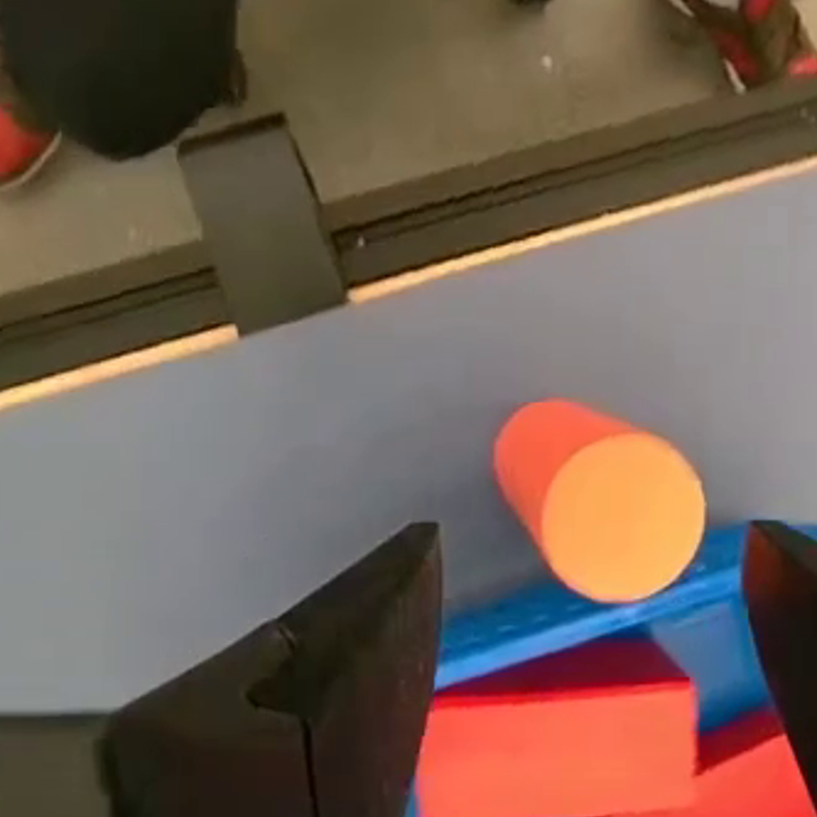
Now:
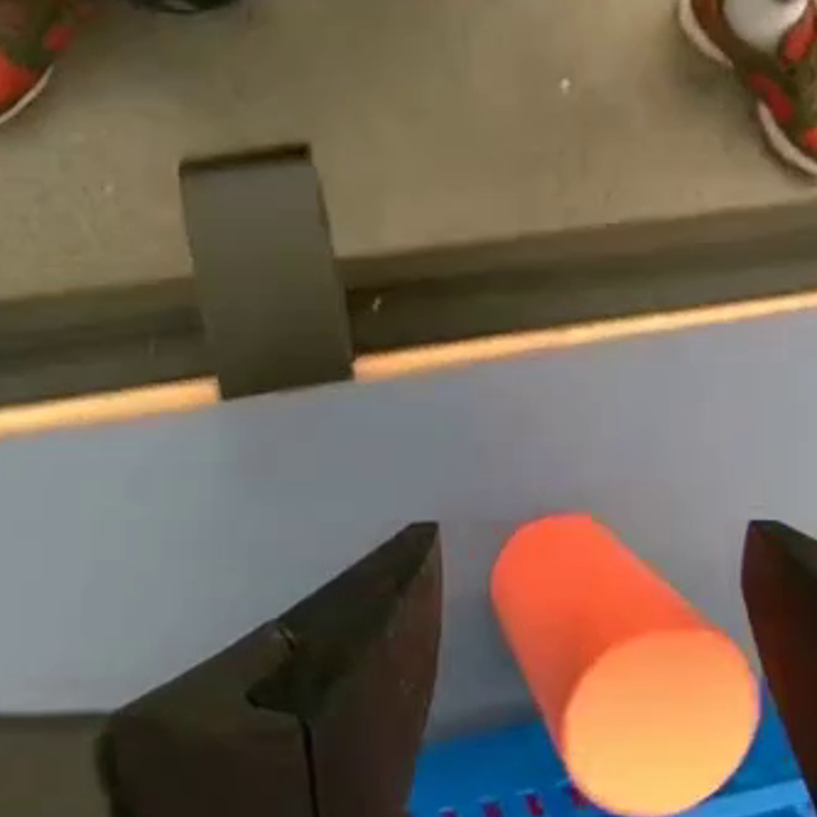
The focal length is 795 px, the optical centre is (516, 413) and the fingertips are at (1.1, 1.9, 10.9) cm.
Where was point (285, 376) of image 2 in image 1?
[291, 310]
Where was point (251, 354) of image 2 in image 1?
[260, 295]
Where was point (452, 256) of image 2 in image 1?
[423, 188]
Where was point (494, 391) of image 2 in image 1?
[473, 298]
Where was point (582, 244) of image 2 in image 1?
[535, 162]
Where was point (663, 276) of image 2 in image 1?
[615, 178]
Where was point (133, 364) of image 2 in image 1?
[167, 318]
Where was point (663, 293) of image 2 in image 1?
[617, 193]
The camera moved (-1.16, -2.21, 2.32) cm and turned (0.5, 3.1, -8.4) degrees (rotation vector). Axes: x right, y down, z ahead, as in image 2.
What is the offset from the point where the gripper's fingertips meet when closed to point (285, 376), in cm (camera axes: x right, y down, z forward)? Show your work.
Same point in image 1: (291, 310)
Lens distortion: small
Without the rotation = (291, 310) rotated by (-0.5, -3.1, 8.4) degrees = (262, 280)
Shift in y = 280 - 376 = -96 px
Pixels from centre = 280 - 413 = -133 px
Depth = (focal length · move down - pixels from centre · move ahead) / shift = (795 · (-2.21) - (-133) · 2.32) / (-96) = (-1756.95 - (-308.56)) / (-96) = -1448.39 / (-96) = 15.1 cm
Right of the camera = (x - centre x) · depth / focal length = (285 - 516) · 15.1 / 795 = -4.4 cm
Down from the camera = (y - centre y) · depth / focal length = (376 - 413) · 15.1 / 795 = -0.7 cm
Offset = (right, down, depth) - fingertips = (-4.4, -0.7, 15.1) - (1.1, 1.9, 10.9) = (-5.5, -2.6, 4.2) cm
Between the fingers? no
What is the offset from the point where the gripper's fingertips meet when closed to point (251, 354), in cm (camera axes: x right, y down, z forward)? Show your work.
Same point in image 1: (260, 295)
Lens distortion: small
Without the rotation = (260, 295) rotated by (-0.5, -3.1, 8.4) degrees = (232, 260)
Shift in y = 260 - 354 = -94 px
Pixels from centre = 260 - 413 = -153 px
Depth = (focal length · move down - pixels from centre · move ahead) / shift = (795 · (-2.21) - (-153) · 2.32) / (-94) = (-1756.95 - (-354.96)) / (-94) = -1401.99 / (-94) = 14.9 cm
Right of the camera = (x - centre x) · depth / focal length = (251 - 516) · 14.9 / 795 = -5.0 cm
Down from the camera = (y - centre y) · depth / focal length = (354 - 413) · 14.9 / 795 = -1.1 cm
Offset = (right, down, depth) - fingertips = (-5.0, -1.1, 14.9) - (1.1, 1.9, 10.9) = (-6.1, -3.0, 4.0) cm
Between the fingers? no
